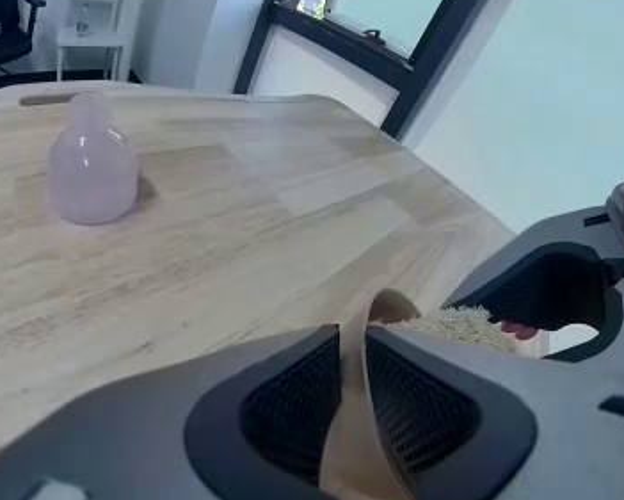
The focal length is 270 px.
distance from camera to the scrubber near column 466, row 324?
Approximately 0.125 m.

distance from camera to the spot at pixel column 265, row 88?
Approximately 1.327 m.

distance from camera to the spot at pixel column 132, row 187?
Approximately 0.215 m.

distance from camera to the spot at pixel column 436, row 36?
Approximately 0.649 m.

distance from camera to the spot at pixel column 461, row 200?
Approximately 0.555 m.

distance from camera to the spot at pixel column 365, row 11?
Approximately 0.992 m.

